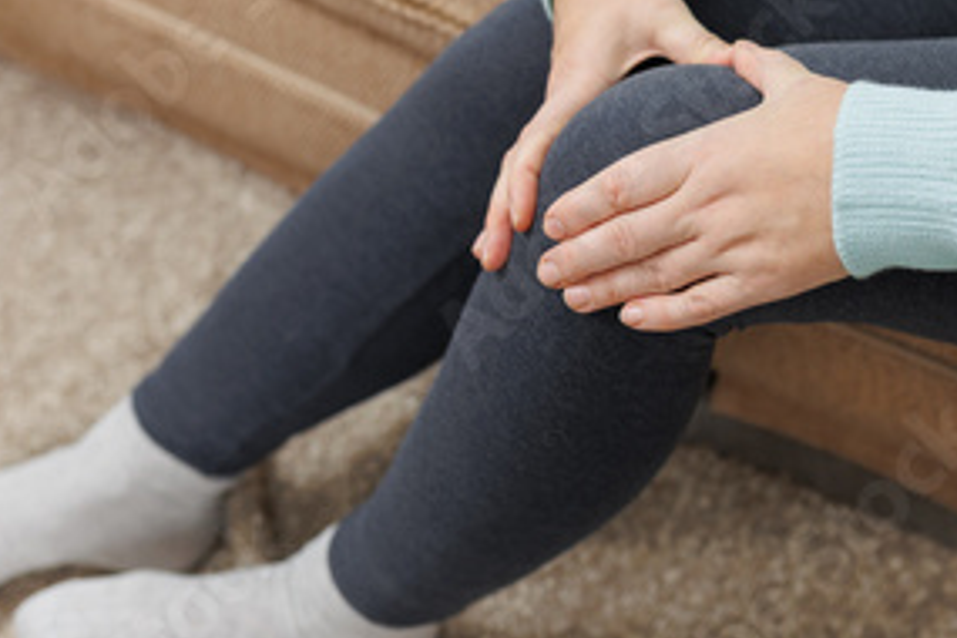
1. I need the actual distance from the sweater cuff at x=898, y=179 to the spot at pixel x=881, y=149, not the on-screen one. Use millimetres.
17 mm
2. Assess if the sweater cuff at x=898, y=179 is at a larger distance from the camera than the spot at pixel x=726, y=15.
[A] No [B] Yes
A
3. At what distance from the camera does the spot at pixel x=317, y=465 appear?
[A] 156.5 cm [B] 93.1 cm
A
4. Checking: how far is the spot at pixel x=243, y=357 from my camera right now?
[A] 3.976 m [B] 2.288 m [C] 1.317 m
C
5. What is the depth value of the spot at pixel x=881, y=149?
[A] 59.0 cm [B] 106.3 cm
B
